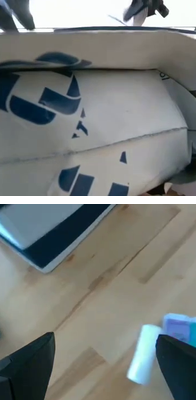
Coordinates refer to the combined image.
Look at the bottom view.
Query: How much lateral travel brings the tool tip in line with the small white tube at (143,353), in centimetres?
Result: 6.5 cm right
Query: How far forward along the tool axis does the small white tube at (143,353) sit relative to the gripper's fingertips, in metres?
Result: 0.123 m
